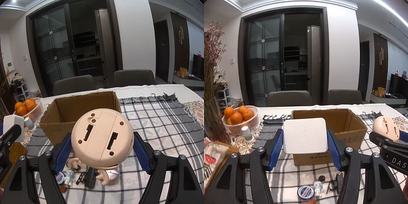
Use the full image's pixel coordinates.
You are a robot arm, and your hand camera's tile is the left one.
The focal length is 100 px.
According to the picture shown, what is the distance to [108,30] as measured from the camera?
130.8 centimetres

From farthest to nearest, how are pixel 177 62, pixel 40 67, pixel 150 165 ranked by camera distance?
pixel 177 62
pixel 40 67
pixel 150 165

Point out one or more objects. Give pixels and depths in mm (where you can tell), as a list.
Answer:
- black clip (90, 177): 199 mm
- woven box (16, 150)
- round peach toy (102, 138): 89 mm
- silver mouse (113, 173): 201 mm
- cardboard box (75, 110): 374 mm

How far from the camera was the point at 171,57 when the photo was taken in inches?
81.36

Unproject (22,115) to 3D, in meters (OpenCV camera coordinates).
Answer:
(-0.460, 0.068, 0.420)

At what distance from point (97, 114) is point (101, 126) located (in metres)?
0.015

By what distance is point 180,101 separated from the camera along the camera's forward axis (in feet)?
1.558

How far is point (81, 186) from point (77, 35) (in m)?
3.755

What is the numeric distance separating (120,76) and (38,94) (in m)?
1.584

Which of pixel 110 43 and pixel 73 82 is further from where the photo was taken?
pixel 110 43

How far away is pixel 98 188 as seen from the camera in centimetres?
18.7

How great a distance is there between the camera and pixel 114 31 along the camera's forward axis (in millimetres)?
1147

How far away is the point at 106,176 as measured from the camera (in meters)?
0.088

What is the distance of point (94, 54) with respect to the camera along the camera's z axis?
3.324 m

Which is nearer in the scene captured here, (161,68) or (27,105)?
(27,105)

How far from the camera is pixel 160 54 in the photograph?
2497mm

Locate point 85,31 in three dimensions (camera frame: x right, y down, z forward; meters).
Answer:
(-0.590, -2.486, 2.706)

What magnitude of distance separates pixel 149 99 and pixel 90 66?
3091 millimetres
